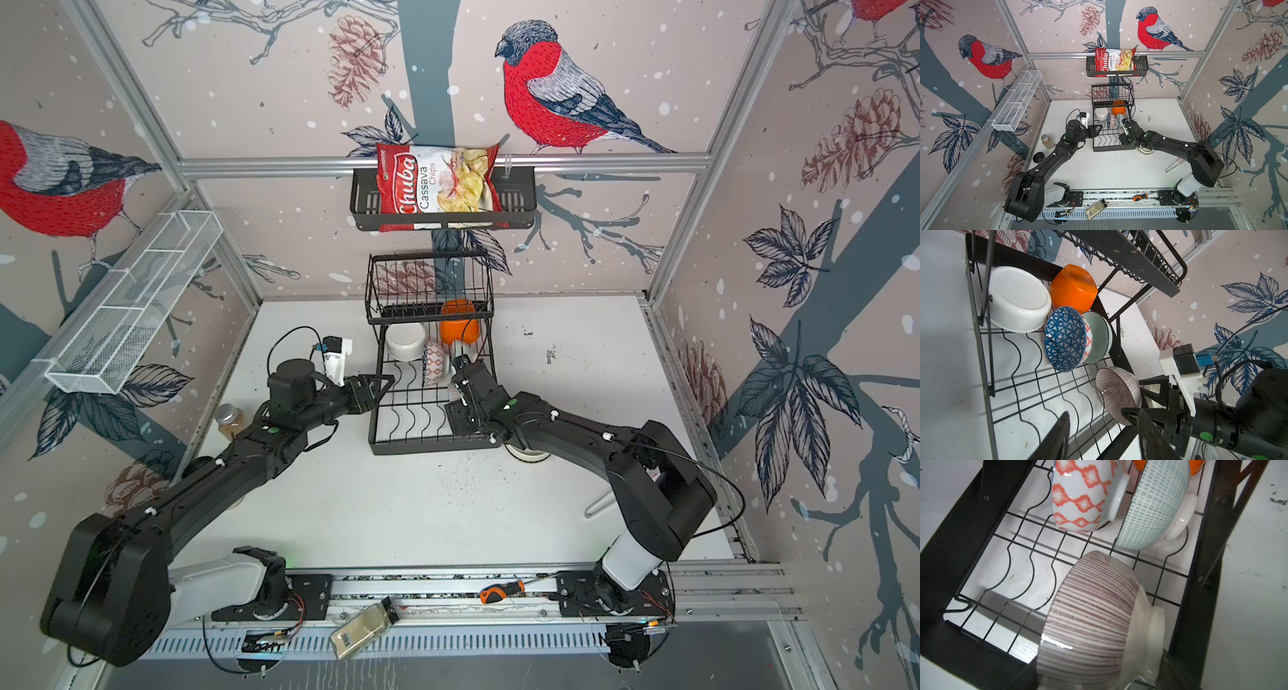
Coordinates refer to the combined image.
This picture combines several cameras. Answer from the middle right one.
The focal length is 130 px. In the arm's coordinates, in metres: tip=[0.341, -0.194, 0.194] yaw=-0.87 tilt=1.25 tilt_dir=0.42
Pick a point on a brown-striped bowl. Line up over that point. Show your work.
Brown-striped bowl: at (1116, 393)
Spot straight below the gripper: (1030, 438)
Error right in the image ≈ 0.148 m
Error up in the image ≈ 0.083 m
Image right, in the arm's axes = (cos(yaw), sin(yaw)) = (cos(-0.87), sin(-0.87)) = (0.645, -0.764)
Image up, in the arm's axes = (-sin(yaw), cos(yaw)) = (0.764, 0.645)
Move = error right * image right + error up * image up = 0.148 * (0.645, -0.764) + 0.083 * (0.764, 0.645) = (0.159, -0.060) m
Target = tip + move = (0.341, -0.194) + (0.159, -0.060) = (0.500, -0.254) m
Length of the move = sqrt(0.159^2 + (-0.060)^2) = 0.170 m
Lined up to begin with (within 0.02 m)? 0.170 >= 0.02, so no
